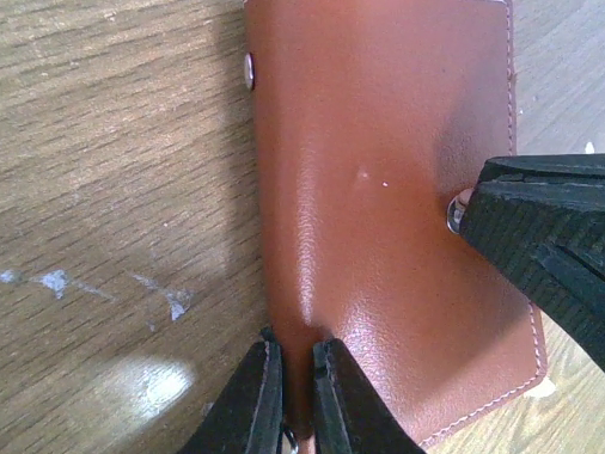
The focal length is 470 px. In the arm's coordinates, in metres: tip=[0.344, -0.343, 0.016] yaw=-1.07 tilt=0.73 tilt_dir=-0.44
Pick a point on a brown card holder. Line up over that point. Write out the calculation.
Brown card holder: at (385, 97)
Where the gripper would land: (298, 371)
Gap right in the image ≈ 0.015 m
Gap up in the image ≈ 0.054 m
Image right, in the arm's axes = (cos(yaw), sin(yaw)) = (cos(-1.07), sin(-1.07)) = (0.480, -0.877)
Image up, in the arm's axes = (-sin(yaw), cos(yaw)) = (0.877, 0.480)
Move = gap right × image right + gap up × image up = 0.015 × (0.480, -0.877) + 0.054 × (0.877, 0.480) = (0.055, 0.013) m
New position = tip + move = (0.344, -0.343) + (0.055, 0.013) = (0.399, -0.330) m
Length of the move = √(0.055² + 0.013²) = 0.057 m
Lined up to begin with (within 0.02 m)? 0.057 ≥ 0.02, so no
